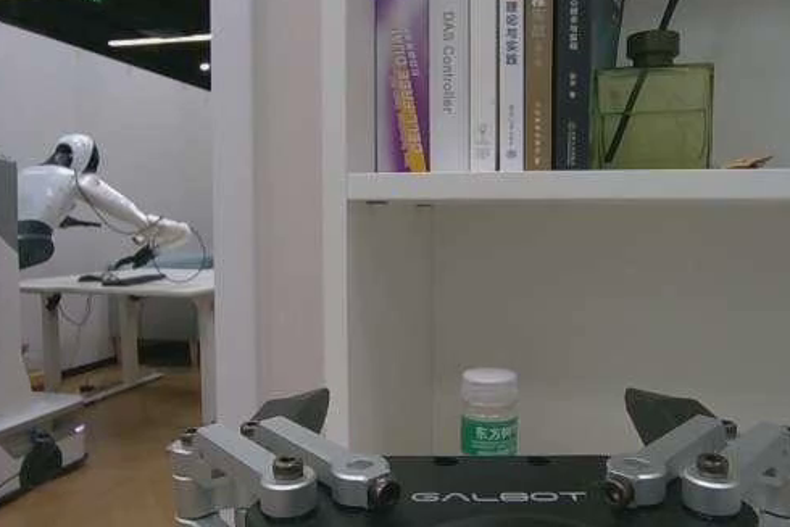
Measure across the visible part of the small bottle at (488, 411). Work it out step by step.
Real span: about 3.9 cm
Opposite edges: (463, 411), (518, 411)
Span in pixels = 518 - 463 = 55 px
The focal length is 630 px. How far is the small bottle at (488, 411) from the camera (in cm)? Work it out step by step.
Distance from the camera = focal length * real span / span in pixels = 630 * 3.9 / 55 = 44.7 cm
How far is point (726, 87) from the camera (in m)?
0.588
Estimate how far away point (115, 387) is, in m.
3.606
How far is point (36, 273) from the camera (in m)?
3.633
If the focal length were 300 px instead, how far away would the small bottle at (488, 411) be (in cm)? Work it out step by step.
Distance from the camera = focal length * real span / span in pixels = 300 * 3.9 / 55 = 21.3 cm
